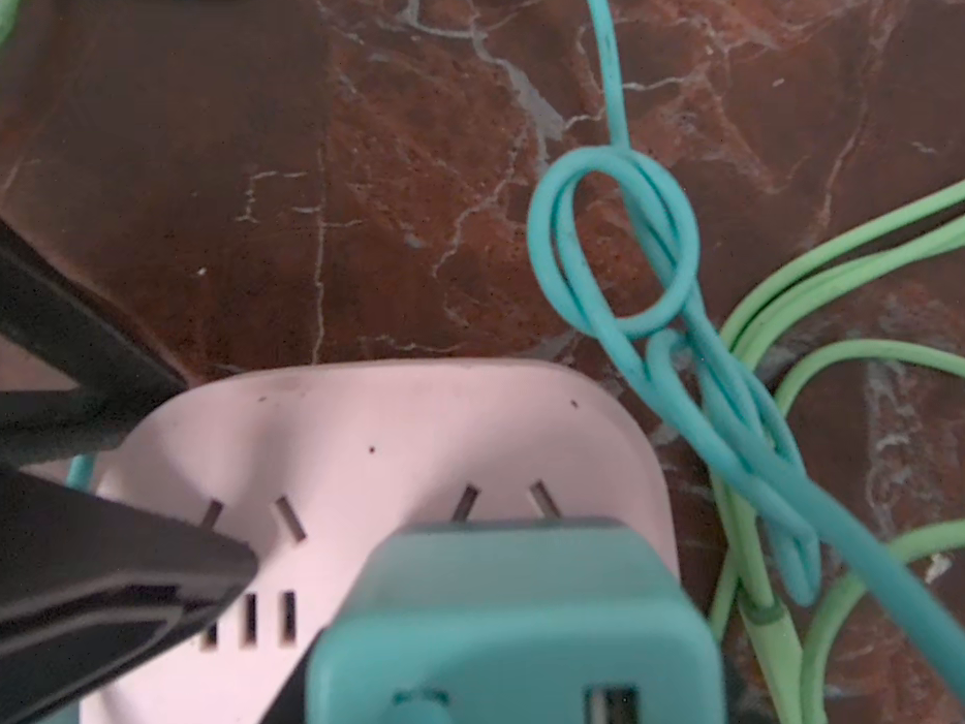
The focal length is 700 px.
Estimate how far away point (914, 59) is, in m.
0.16
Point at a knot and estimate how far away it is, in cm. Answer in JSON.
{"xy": [665, 339], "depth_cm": 11.8}
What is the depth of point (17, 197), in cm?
14.9
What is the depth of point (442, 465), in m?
0.12
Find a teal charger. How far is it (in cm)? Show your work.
Position in the image: (514, 679)
Edge pixels: (306, 697), (724, 697)
Span in pixels = 724 - 306 = 418 px
Actual span: about 4.0 cm
Distance from the camera = focal length * actual span / span in pixels = 700 * 4.0 / 418 = 6.7 cm
